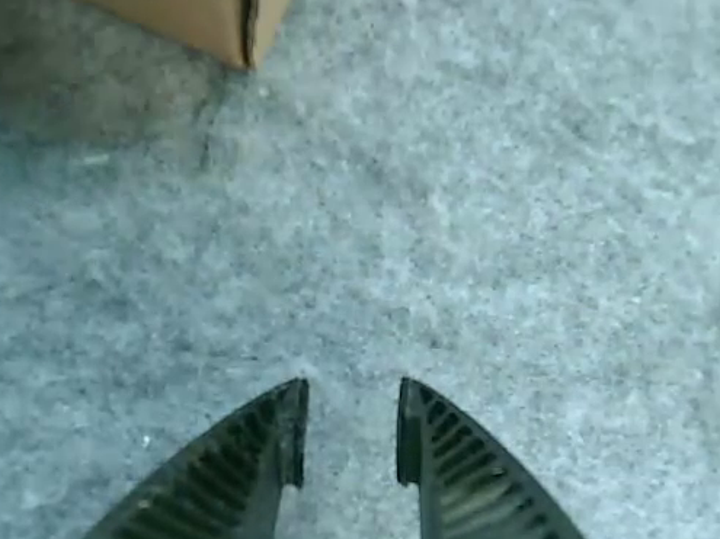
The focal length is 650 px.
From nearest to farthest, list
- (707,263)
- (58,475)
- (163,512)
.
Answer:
(163,512)
(58,475)
(707,263)

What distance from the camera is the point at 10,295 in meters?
0.127

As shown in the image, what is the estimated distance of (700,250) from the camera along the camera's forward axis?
14.8 cm

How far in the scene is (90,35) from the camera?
0.444ft

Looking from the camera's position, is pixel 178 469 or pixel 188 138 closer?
pixel 178 469

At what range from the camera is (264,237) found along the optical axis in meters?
0.135

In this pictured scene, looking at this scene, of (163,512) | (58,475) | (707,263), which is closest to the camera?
(163,512)

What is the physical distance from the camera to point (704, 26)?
155 mm

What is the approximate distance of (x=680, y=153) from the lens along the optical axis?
150 millimetres

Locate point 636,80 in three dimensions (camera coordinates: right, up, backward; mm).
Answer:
(63, 43, -151)

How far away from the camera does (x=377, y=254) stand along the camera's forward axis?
138mm

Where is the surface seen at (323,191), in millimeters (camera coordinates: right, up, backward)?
(-8, 16, -138)

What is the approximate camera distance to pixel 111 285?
13.0cm

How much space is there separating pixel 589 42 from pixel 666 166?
33 mm

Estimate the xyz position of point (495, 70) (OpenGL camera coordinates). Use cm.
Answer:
(3.0, 4.4, -14.6)

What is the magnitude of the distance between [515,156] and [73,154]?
0.092 m

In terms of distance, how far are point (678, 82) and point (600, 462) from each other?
0.089 m

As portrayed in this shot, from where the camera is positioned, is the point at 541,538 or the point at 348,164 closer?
the point at 541,538

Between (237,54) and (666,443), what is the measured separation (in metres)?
0.120

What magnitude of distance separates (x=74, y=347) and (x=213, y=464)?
4.6 cm

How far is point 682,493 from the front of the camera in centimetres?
14.1

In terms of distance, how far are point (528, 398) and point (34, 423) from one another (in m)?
0.099
